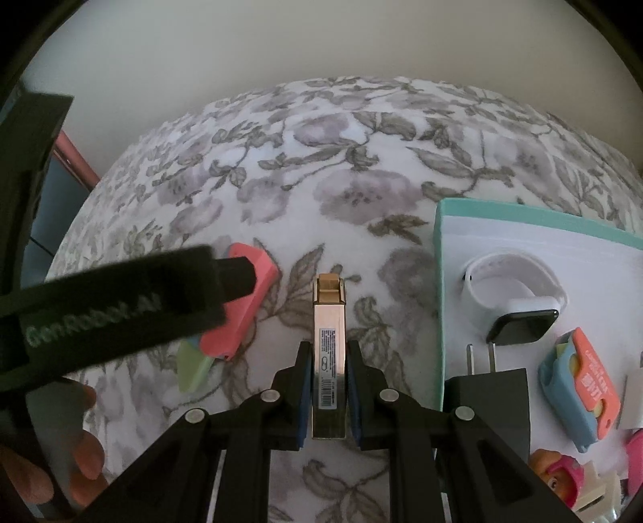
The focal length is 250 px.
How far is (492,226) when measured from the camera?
0.122m

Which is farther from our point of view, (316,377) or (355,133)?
(355,133)

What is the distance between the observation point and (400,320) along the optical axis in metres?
0.128

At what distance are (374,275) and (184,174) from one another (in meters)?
0.242

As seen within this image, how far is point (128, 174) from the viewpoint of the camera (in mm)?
356

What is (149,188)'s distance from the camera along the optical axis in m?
0.279

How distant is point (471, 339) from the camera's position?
0.111 metres

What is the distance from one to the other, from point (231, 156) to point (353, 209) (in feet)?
0.510

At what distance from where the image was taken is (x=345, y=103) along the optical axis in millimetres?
247

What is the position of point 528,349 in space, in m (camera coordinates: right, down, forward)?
(0.111, 0.036, 0.099)

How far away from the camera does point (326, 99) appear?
0.863 feet

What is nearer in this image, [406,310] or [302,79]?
[406,310]

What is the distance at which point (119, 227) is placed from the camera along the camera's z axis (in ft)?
0.824

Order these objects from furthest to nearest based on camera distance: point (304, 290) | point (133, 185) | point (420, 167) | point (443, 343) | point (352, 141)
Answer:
point (133, 185) → point (352, 141) → point (420, 167) → point (304, 290) → point (443, 343)

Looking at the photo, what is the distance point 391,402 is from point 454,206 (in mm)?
107

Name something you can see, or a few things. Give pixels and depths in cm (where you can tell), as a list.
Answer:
- slim gold rectangular case (329, 342): 11.2 cm
- teal-rimmed white box (522, 217): 11.1 cm
- black plug adapter (486, 394): 7.7 cm
- white smartwatch (519, 297)

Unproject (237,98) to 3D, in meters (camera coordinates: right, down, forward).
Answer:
(-0.174, -0.363, 0.362)

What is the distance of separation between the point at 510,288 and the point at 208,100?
2.131 feet
